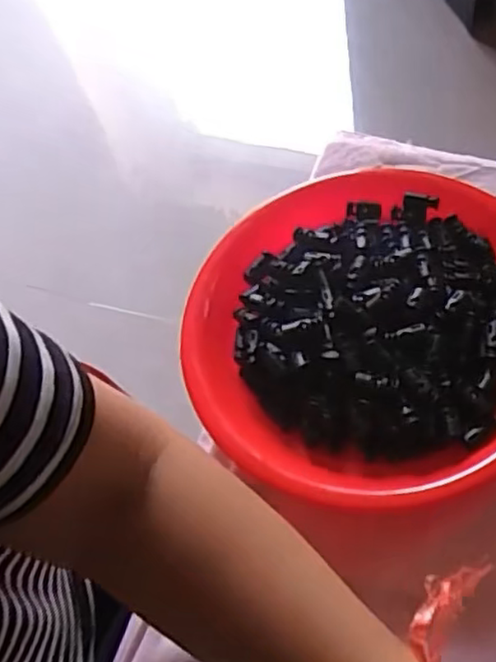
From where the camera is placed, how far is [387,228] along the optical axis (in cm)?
47.8

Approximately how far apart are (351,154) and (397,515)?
308 mm

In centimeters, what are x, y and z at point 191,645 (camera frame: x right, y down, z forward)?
(-2.2, 14.5, 31.1)

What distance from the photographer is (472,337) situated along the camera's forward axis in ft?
1.31

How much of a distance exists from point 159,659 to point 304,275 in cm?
24.9

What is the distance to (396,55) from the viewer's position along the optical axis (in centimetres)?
161.3

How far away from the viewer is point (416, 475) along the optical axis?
1.242 feet

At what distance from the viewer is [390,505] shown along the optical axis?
0.36 metres

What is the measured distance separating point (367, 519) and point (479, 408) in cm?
9.6

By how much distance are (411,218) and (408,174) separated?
3.3cm

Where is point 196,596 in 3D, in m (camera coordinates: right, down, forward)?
(-0.019, 0.116, 0.295)

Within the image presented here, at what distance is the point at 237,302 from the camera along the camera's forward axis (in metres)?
0.47

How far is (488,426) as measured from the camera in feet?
1.25

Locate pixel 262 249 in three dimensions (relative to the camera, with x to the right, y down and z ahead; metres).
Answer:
(0.016, -0.060, 0.483)

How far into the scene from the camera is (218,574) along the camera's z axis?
0.954 feet

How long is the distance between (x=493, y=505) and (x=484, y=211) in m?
0.21

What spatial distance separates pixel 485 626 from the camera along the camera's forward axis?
1.160ft
